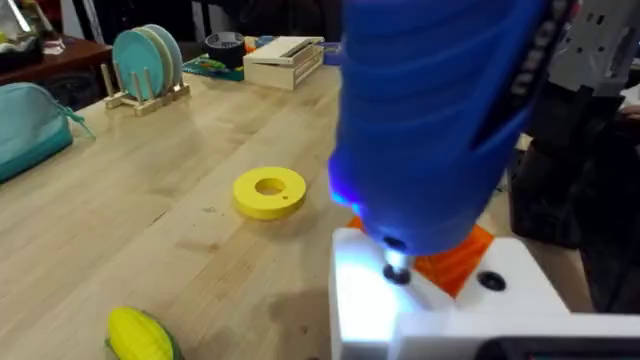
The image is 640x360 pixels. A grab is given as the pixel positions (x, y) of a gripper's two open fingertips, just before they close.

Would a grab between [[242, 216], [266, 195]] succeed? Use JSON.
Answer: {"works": true}

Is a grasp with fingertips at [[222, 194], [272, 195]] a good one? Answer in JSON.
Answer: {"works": true}

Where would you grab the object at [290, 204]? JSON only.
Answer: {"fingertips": [[254, 220], [309, 188]]}

